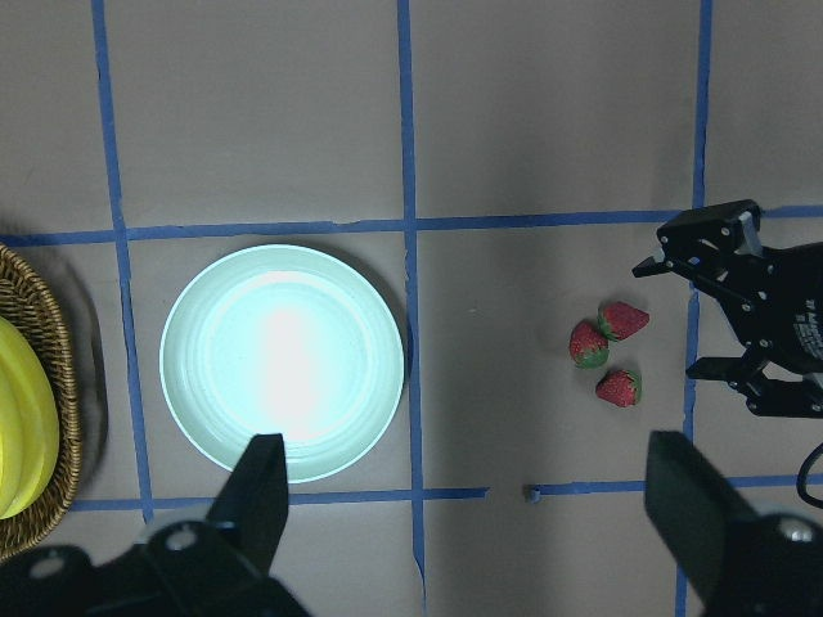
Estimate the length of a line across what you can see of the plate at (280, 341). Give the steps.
Real size ≈ 19.6 cm
Edges: (162, 335), (401, 387)
Size in pixels = √((401 - 162)² + (387 - 335)²) = 245 px
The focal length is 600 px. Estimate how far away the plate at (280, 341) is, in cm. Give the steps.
Distance from the camera = focal length · real size / size in pixels = 600 · 19.6 / 245 = 48.0 cm
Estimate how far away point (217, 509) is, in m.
0.11
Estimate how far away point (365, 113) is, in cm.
47.8
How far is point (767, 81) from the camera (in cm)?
48.1
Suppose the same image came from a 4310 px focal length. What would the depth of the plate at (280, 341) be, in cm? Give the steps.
Distance from the camera = focal length · real size / size in pixels = 4310 · 19.6 / 245 = 344.8 cm
